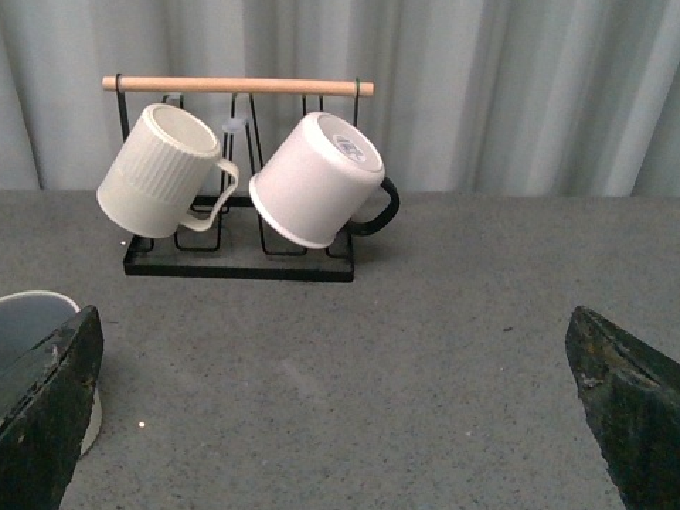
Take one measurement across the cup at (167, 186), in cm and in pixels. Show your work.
Actual span ≈ 11.4 cm
Opposite edges: (140, 234), (203, 123)
Span in pixels = sqrt((203 - 140)^2 + (234 - 123)^2) = 128 px
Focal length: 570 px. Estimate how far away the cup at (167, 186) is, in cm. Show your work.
Distance from the camera = focal length * actual span / span in pixels = 570 * 11.4 / 128 = 50.8 cm
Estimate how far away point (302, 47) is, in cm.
65.0
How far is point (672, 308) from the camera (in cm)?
51.9
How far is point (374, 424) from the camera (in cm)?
41.0
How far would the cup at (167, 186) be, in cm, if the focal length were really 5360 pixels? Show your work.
Distance from the camera = focal length * actual span / span in pixels = 5360 * 11.4 / 128 = 477.4 cm
